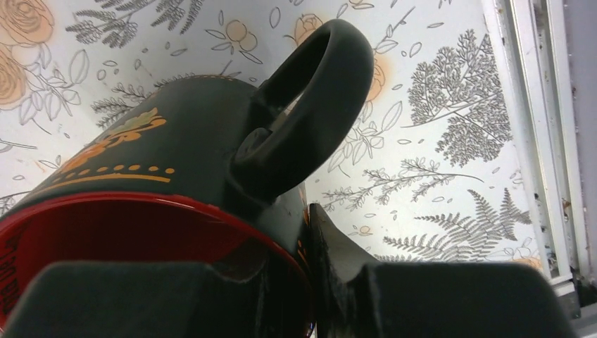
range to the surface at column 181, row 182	0.08 metres
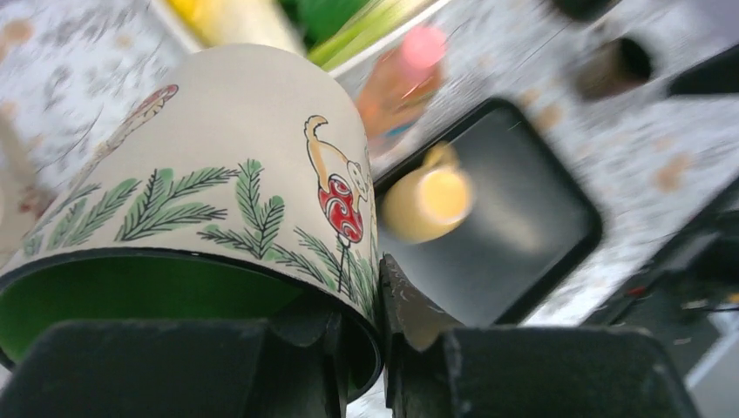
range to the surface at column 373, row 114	0.35 metres
